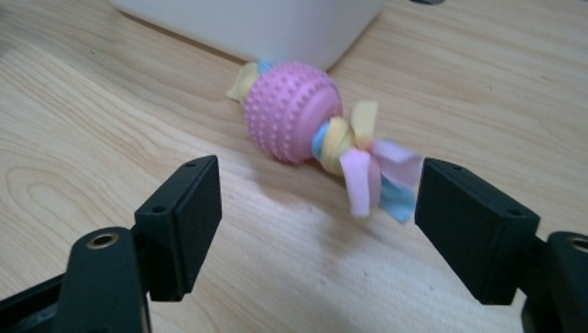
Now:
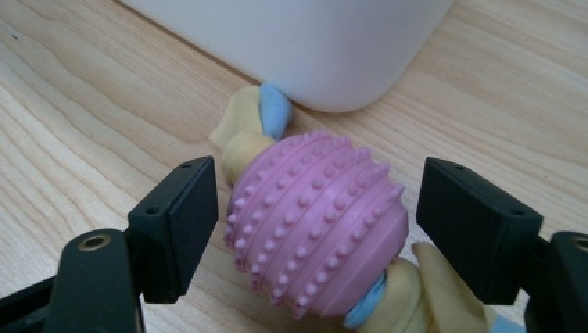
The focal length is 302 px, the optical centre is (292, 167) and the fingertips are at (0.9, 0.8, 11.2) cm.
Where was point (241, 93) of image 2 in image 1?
[245, 67]
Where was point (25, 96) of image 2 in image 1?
[104, 82]
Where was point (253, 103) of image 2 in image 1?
[253, 68]
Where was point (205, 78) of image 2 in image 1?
[220, 67]
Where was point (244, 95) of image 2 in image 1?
[247, 67]
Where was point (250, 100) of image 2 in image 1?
[251, 67]
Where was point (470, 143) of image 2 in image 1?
[391, 92]
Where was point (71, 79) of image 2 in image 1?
[132, 72]
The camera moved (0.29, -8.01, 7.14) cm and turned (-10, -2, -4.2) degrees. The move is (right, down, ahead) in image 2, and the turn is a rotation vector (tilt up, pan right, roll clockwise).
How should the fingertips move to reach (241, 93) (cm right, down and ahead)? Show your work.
Match in image 1: (245, 67)
Lens distortion: small
Corrected for the turn = (245, 67) rotated by (10, 2, 4.2) degrees = (262, 2)
Parallax in y = 2 - 93 = -91 px
Pixels from centre = 2 - 167 = -165 px
Depth = (focal length * move down - pixels from centre * move ahead) / parallax = (302 * (-8.01) - (-165) * 7.14) / (-91) = (-2419.02 - (-1178.1)) / (-91) = -1240.92 / (-91) = 13.6 cm
Right of the camera = (x - centre x) * depth / focal length = (241 - 292) * 13.6 / 302 = -2.3 cm
Down from the camera = (y - centre y) * depth / focal length = (93 - 167) * 13.6 / 302 = -3.3 cm
From the fingertips = (right, down, depth) - fingertips = (-2.3, -3.3, 13.6) - (0.9, 0.8, 11.2) = (-3.2, -4.1, 2.4) cm
Would the fingertips close on that exact spot? no
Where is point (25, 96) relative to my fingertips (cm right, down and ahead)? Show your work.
Match in image 1: (104, 82)
Lens distortion: small
Corrected for the turn = (104, 82) rotated by (10, 2, 4.2) degrees = (115, 10)
Parallax in x = 115 - 25 = 90 px
Pixels from centre = 115 - 292 = -177 px
Depth = (focal length * move right - pixels from centre * move ahead) / parallax = (302 * 0.29 - (-177) * 7.14) / 90 = (87.58 - (-1263.78)) / 90 = 1351.36 / 90 = 15.0 cm
Right of the camera ≈ -13.4 cm
Down from the camera ≈ -3.6 cm
From the fingertips = (right, down, depth) - fingertips = (-13.4, -3.6, 15.0) - (0.9, 0.8, 11.2) = (-14.3, -4.4, 3.8) cm
Would the fingertips close on that exact spot? no
